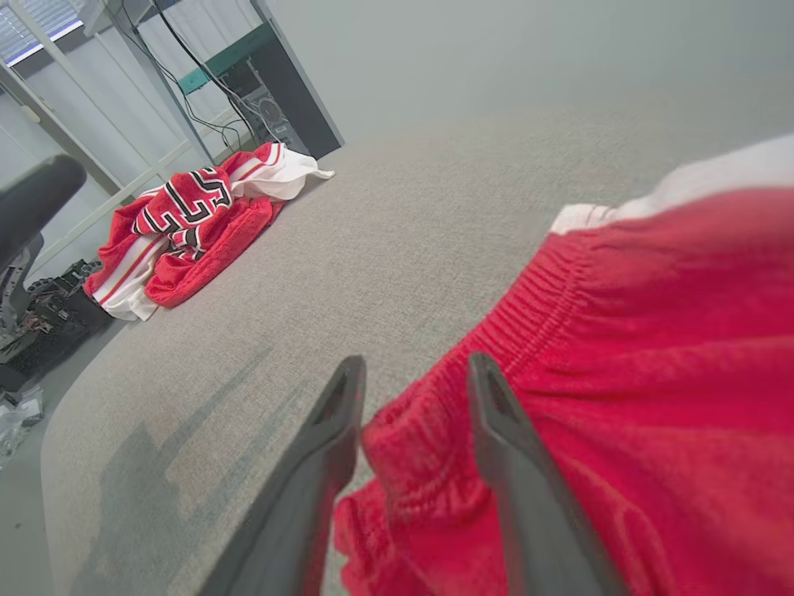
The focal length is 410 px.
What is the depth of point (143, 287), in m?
0.38
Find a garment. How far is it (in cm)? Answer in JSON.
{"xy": [193, 222], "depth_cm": 37.8}
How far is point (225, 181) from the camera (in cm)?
38.1
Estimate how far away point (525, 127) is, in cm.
29.2
